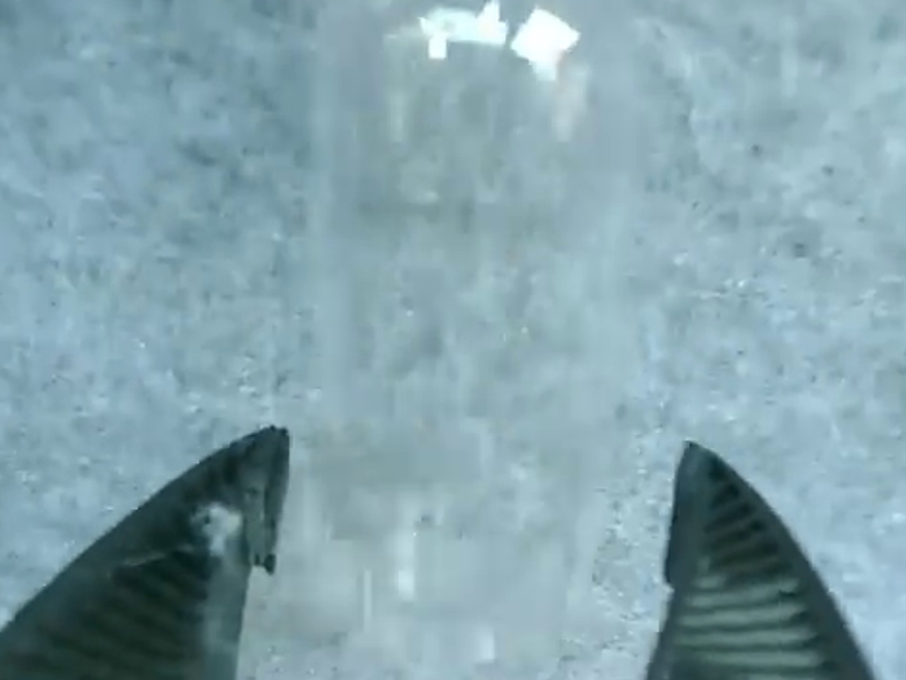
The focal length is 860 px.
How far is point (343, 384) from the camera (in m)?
0.166
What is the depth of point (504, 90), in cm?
15.1
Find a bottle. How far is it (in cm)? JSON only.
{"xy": [477, 169], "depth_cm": 15.5}
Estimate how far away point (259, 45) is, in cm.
14.8
